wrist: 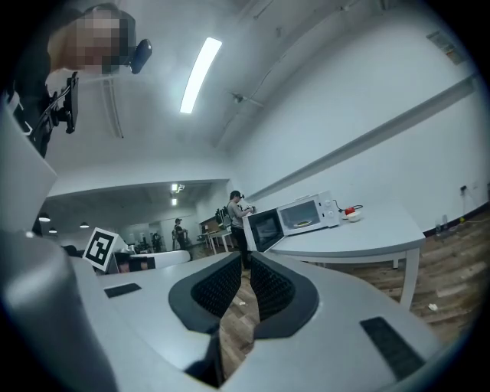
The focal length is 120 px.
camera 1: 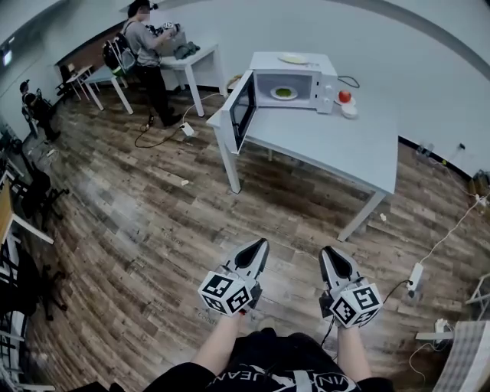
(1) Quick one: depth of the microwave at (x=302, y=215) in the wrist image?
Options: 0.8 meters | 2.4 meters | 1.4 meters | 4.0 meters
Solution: 0.8 meters
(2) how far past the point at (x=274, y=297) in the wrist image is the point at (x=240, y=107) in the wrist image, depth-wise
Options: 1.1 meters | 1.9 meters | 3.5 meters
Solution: 1.9 meters
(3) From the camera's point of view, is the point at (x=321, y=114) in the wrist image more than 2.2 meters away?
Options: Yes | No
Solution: No
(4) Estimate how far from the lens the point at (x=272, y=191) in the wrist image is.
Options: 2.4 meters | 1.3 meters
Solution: 2.4 meters
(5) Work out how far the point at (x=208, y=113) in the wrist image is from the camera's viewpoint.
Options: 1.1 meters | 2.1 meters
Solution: 2.1 meters
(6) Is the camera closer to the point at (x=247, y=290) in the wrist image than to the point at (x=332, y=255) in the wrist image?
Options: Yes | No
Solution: No
